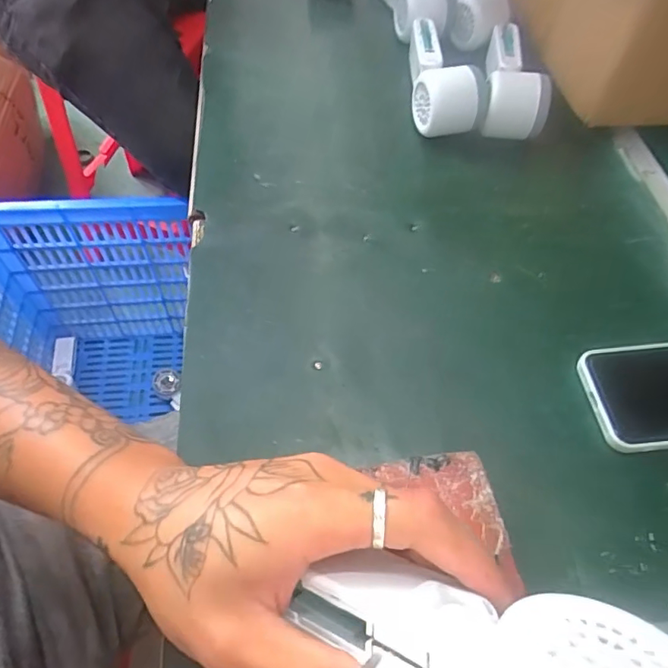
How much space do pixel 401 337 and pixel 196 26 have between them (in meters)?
0.737

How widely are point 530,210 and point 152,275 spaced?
2.628 feet

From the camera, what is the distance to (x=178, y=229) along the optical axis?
95.8 centimetres

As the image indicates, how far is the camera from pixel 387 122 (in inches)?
19.98

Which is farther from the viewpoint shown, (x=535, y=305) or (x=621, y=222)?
(x=621, y=222)

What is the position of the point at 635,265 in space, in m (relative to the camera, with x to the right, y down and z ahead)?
(0.252, -0.057, 0.428)

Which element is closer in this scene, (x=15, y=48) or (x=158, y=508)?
(x=158, y=508)

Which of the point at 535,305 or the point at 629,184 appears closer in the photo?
the point at 535,305

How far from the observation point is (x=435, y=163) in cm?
48.4

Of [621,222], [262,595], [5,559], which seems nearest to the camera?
[262,595]

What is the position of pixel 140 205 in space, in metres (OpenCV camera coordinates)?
(-0.334, -0.222, 0.882)

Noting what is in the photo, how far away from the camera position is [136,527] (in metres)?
0.213

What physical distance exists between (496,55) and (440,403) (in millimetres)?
384

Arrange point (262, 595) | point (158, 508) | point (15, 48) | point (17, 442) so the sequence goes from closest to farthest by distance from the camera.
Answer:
point (262, 595)
point (158, 508)
point (17, 442)
point (15, 48)

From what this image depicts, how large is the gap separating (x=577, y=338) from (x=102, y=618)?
1.447ft

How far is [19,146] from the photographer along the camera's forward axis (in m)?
1.235

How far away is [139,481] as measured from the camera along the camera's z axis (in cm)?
23.3

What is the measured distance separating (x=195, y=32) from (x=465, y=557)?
918mm

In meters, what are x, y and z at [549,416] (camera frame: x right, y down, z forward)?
(0.146, 0.056, 0.346)

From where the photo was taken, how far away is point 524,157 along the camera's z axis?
1.624 ft

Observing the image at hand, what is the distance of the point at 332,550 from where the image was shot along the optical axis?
0.611ft

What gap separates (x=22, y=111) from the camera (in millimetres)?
1290

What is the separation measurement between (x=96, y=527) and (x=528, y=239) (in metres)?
0.379
